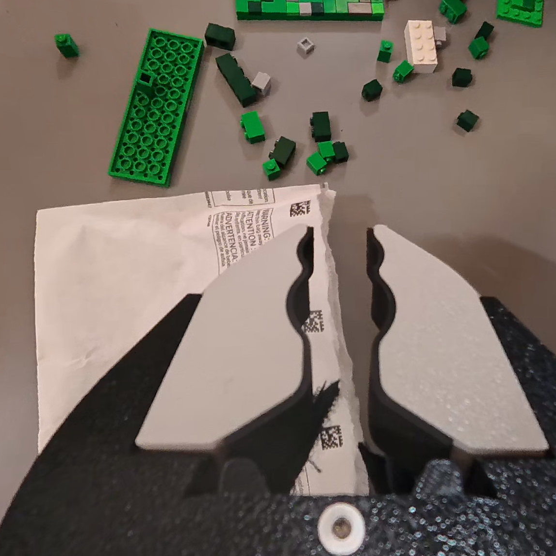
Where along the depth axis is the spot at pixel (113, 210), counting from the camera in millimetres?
212
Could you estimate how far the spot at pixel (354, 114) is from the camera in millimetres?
239
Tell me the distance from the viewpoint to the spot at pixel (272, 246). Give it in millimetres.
114
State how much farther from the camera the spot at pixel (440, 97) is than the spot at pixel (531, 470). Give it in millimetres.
182
